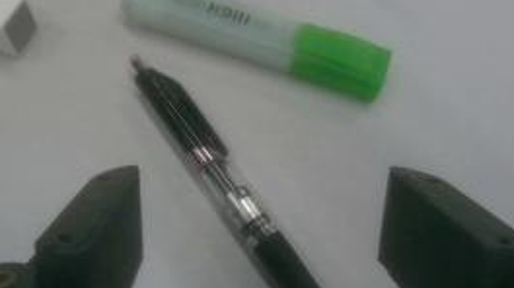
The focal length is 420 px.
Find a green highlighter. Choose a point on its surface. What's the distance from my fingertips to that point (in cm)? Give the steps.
Where the fingertips would meet: pixel (256, 190), depth ≈ 11.2 cm
Green highlighter: pixel (328, 57), depth ≈ 17.8 cm
Forward = object depth - fingertip depth = 17.8 - 11.2 = 6.6 cm
Right of the fingertips ≈ 3.5 cm
Down from the fingertips ≈ -5.2 cm
Straight-line distance = √(forward² + right² + down²) = √(6.6² + 3.5² + (-5.2)²) = 9.1 cm
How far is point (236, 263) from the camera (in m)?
0.156
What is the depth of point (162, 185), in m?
0.168
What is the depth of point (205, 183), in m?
0.169
